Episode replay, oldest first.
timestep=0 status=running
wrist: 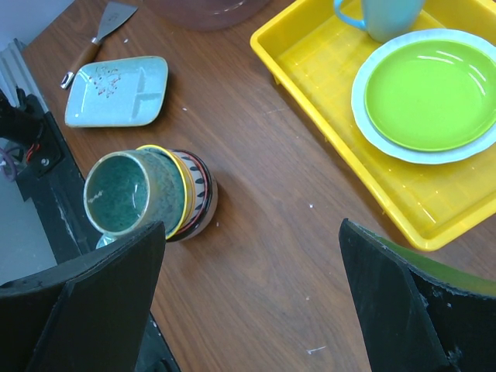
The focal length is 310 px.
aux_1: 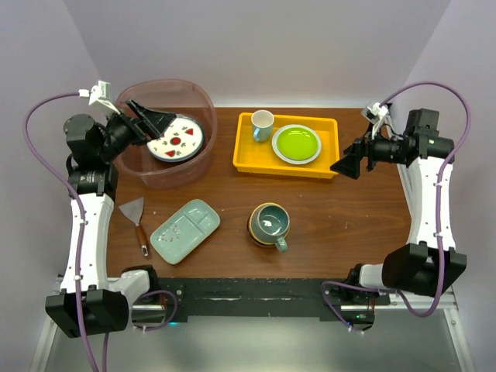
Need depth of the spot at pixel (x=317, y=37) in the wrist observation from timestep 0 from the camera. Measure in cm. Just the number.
47.7

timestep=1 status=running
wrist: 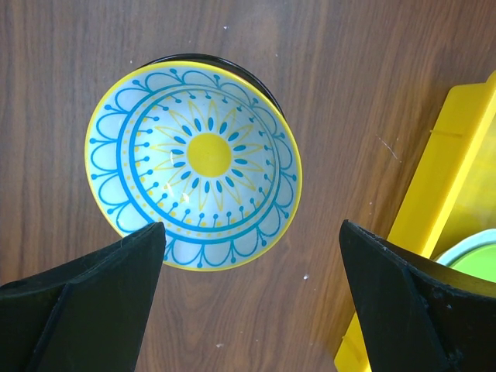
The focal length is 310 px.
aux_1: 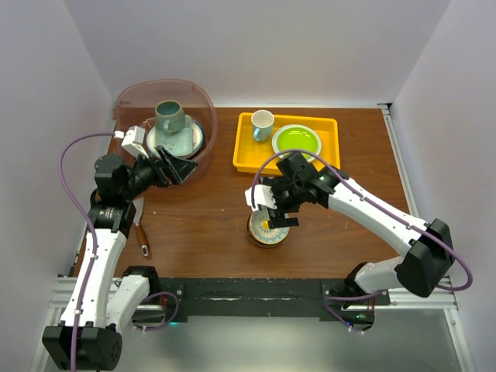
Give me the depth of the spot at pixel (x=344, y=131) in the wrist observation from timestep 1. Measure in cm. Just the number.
29.0

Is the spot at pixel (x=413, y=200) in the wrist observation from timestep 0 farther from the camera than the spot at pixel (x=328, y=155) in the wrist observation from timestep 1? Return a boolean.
True

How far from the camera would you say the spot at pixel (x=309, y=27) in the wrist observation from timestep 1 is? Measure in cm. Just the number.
25.4

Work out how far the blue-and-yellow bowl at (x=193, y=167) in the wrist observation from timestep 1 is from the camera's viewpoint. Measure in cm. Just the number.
21.2

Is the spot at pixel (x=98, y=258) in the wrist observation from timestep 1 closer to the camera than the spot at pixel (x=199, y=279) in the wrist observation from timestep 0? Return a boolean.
True

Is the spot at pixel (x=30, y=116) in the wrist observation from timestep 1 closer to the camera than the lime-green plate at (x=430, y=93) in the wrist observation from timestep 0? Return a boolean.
True

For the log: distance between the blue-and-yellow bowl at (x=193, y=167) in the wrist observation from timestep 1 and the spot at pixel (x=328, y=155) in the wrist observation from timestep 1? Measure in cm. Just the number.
14.0

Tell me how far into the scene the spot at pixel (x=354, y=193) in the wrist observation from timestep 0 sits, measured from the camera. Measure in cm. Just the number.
40.7

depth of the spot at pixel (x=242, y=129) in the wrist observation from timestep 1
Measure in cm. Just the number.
19.6

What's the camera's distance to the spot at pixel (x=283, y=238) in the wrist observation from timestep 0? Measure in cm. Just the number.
42.1

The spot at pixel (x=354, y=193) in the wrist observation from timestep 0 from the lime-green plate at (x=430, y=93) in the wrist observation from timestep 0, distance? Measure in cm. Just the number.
15.4

